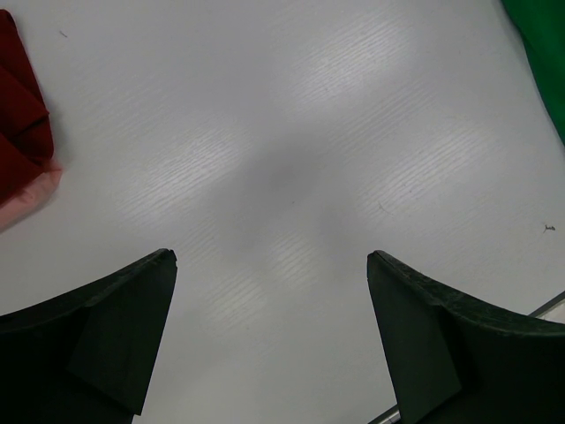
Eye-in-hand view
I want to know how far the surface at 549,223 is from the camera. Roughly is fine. 35 cm
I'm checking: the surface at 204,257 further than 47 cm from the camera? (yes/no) no
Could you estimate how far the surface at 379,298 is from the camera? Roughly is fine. 13 cm
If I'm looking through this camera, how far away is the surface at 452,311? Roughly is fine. 8 cm
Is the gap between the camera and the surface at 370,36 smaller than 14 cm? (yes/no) no
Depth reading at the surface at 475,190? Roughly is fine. 33 cm
